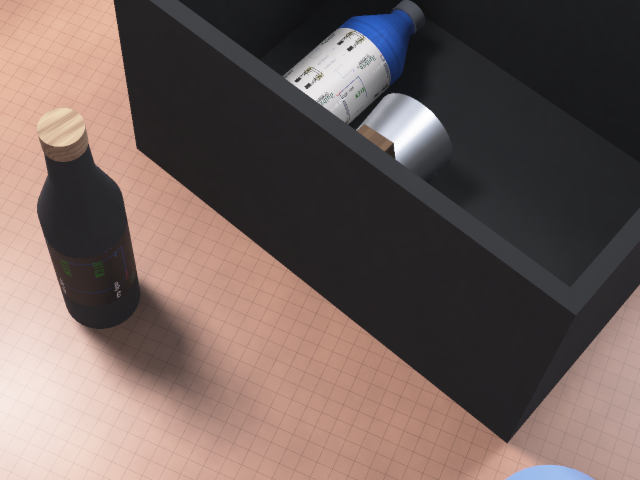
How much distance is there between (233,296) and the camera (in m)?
0.937

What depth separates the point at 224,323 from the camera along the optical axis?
0.925 metres

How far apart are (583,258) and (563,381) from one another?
0.372ft

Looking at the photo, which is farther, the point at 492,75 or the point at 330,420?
the point at 492,75

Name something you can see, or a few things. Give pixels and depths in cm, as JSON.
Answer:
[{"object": "bottle", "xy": [85, 226], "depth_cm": 79.1}]

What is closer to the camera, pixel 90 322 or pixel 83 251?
pixel 83 251

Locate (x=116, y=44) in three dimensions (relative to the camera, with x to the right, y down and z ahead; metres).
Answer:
(-0.186, -0.179, 1.061)

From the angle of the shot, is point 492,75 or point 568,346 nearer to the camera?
point 568,346

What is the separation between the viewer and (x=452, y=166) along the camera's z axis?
1.007 m

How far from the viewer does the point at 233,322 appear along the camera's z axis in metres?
0.926

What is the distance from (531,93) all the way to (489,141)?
69 millimetres

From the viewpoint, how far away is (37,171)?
98.8 centimetres

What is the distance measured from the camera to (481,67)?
1.064 meters

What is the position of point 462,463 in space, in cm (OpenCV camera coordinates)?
(10.7, 16.9, 87.6)

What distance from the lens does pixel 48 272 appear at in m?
0.940

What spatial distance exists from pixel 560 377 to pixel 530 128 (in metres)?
0.244

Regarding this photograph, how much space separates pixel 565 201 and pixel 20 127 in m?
0.475

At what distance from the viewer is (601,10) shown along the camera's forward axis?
0.928 meters
